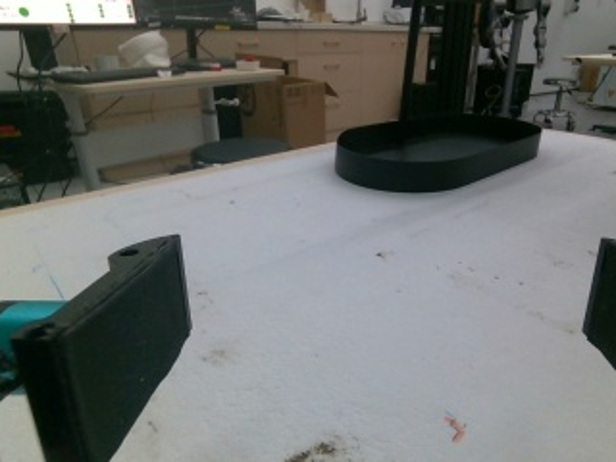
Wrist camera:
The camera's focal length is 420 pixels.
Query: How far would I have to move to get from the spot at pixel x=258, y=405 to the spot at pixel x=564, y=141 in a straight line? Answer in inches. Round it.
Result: Roughly 23 inches.
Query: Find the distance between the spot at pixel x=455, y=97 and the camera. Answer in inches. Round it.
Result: Around 76 inches.
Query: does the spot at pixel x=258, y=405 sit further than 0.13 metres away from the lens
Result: yes
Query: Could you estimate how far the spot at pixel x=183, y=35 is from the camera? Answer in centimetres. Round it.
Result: 203 centimetres, roughly.
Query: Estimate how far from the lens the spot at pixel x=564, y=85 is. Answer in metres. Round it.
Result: The spot at pixel x=564, y=85 sits about 3.69 metres away.
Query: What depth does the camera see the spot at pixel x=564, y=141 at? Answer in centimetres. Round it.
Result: It's roughly 56 centimetres from the lens.
